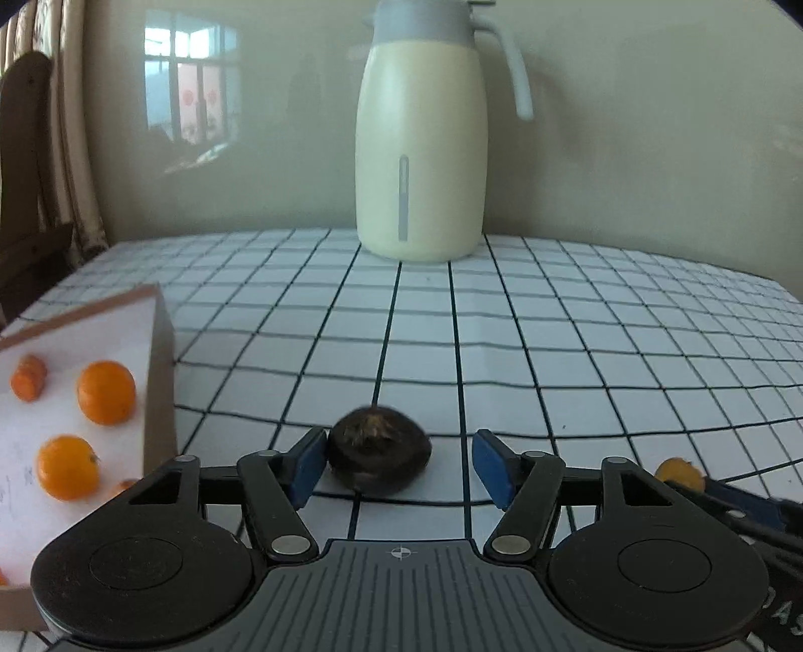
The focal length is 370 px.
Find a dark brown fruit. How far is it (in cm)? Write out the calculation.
Pixel: (377, 449)
Edge pixels: (343, 417), (409, 483)
Span in the image = sqrt((409 - 343)**2 + (483 - 417)**2) = 93 px
Actual span ~ 3.5 cm
Distance from the camera = focal length * actual span / span in the image = 370 * 3.5 / 93 = 13.9 cm
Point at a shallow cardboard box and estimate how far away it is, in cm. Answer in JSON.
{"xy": [129, 329], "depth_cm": 22.1}
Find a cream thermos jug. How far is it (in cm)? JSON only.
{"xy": [422, 112], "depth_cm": 27.7}
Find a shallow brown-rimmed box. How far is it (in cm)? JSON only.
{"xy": [154, 406], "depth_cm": 14.9}
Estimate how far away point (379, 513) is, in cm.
14.7
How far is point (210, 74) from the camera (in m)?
0.36
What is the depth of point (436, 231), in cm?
33.6
